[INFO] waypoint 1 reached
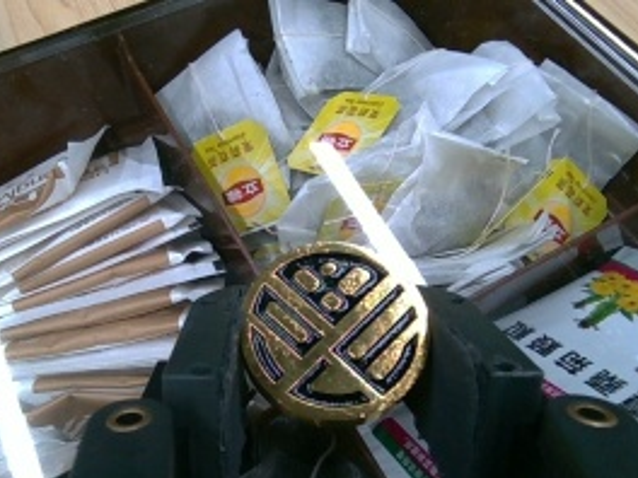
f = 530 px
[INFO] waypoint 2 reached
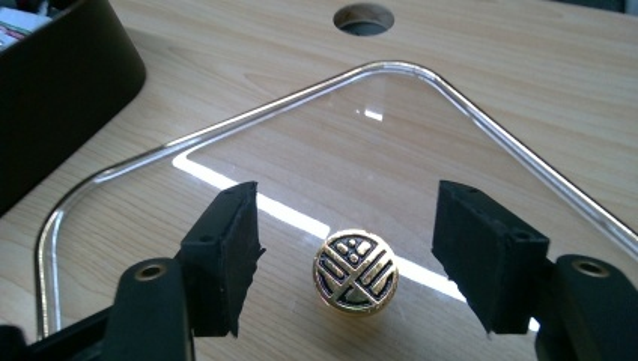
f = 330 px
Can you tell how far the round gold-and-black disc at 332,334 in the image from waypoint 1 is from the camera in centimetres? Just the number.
8.9
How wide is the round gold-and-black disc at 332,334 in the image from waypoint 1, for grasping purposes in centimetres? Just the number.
3.2
